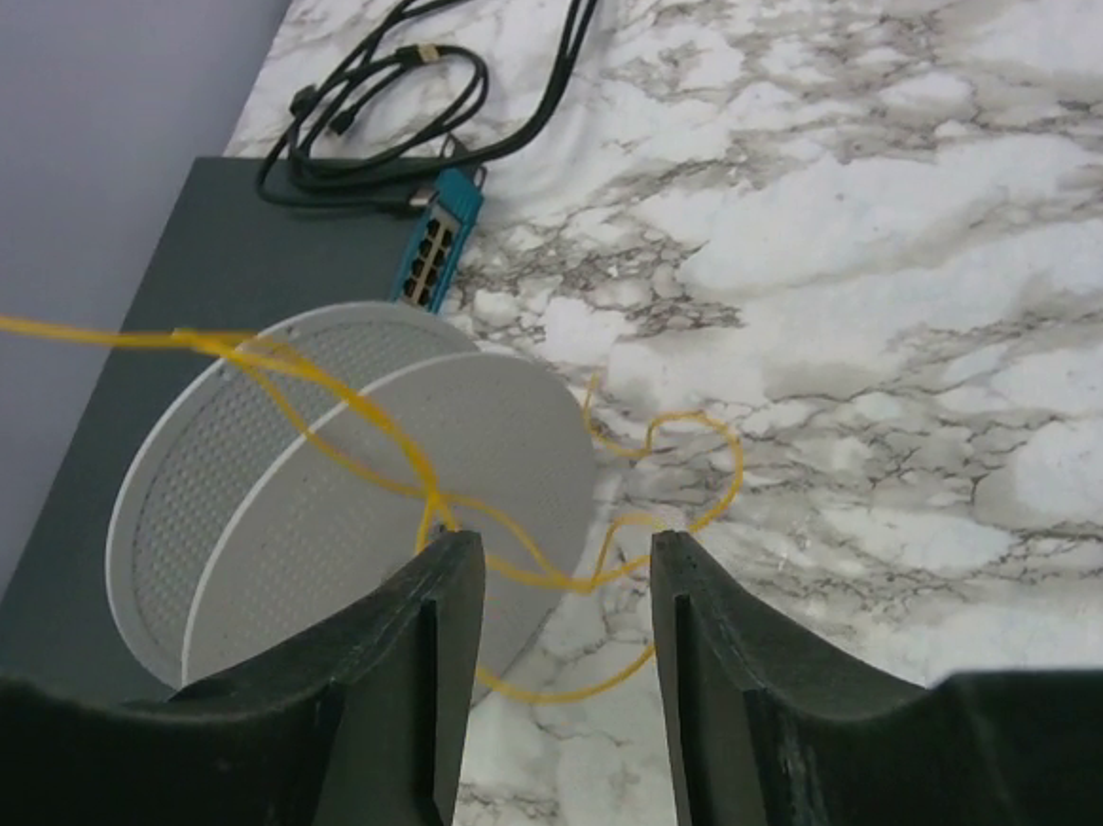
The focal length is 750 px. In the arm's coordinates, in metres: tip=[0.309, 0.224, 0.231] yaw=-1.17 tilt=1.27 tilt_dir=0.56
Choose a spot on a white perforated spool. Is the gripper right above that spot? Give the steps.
White perforated spool: at (218, 438)
Going straight down, the gripper lands at: (809, 650)
Error right in the picture ≈ -0.171 m
Error up in the picture ≈ 0.070 m
Picture right, in the arm's axes = (cos(yaw), sin(yaw)) = (cos(-1.17), sin(-1.17)) = (0.390, -0.921)
Picture up, in the arm's axes = (-sin(yaw), cos(yaw)) = (0.921, 0.390)
Move = error right * picture right + error up * picture up = -0.171 * (0.390, -0.921) + 0.070 * (0.921, 0.390) = (-0.002, 0.185) m
Goal = tip + move = (0.309, 0.224) + (-0.002, 0.185) = (0.307, 0.409) m
Distance to move = sqrt((-0.002)^2 + 0.185^2) = 0.185 m
Lined up (within 0.02 m)? 0.185 >= 0.02, so no
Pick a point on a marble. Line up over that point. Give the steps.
Marble: at (884, 232)
Going straight down, the gripper lands at: (809, 650)
Error right in the picture ≈ 0.060 m
Error up in the picture ≈ 0.198 m
Picture right, in the arm's axes = (cos(yaw), sin(yaw)) = (cos(-1.17), sin(-1.17)) = (0.390, -0.921)
Picture up, in the arm's axes = (-sin(yaw), cos(yaw)) = (0.921, 0.390)
Move = error right * picture right + error up * picture up = 0.060 * (0.390, -0.921) + 0.198 * (0.921, 0.390) = (0.206, 0.022) m
Goal = tip + move = (0.309, 0.224) + (0.206, 0.022) = (0.515, 0.246) m
Distance to move = sqrt(0.206^2 + 0.022^2) = 0.207 m
Lined up already (within 0.02 m)? 0.207 >= 0.02, so no
